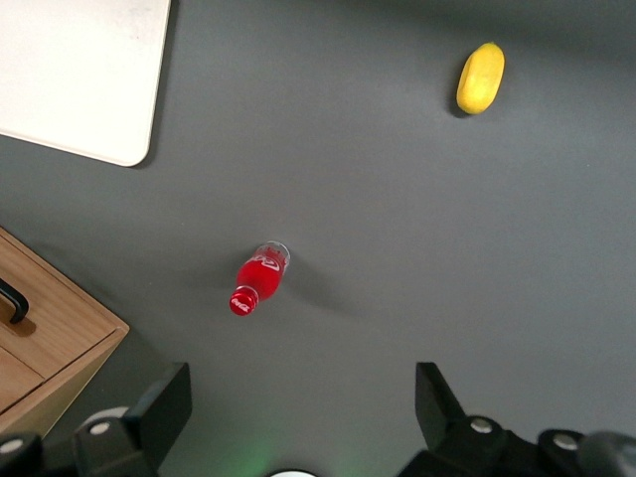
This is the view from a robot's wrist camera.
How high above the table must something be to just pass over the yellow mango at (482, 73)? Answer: 0.047 metres
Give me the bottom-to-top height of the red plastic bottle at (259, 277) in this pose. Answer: 0.193 metres
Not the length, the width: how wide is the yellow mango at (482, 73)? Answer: 0.050 metres
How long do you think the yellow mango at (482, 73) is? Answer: 0.090 metres
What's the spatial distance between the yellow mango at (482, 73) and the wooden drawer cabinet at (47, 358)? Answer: 0.661 metres
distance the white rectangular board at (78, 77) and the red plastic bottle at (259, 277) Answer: 0.398 metres
